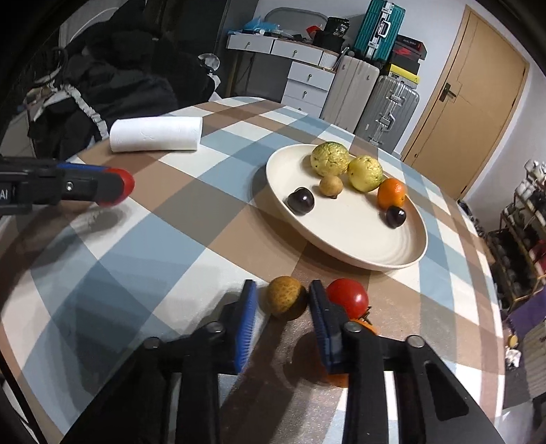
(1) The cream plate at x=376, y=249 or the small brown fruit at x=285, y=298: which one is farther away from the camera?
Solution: The cream plate
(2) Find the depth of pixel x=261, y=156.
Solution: 27.1cm
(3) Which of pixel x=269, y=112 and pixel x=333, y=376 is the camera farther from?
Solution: Pixel x=269, y=112
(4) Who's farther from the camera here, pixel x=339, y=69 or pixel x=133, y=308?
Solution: Pixel x=339, y=69
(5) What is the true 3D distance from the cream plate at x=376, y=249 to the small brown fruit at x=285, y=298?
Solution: 12.3cm
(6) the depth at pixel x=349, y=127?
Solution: 146.9cm
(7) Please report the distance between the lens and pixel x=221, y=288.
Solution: 13.5cm
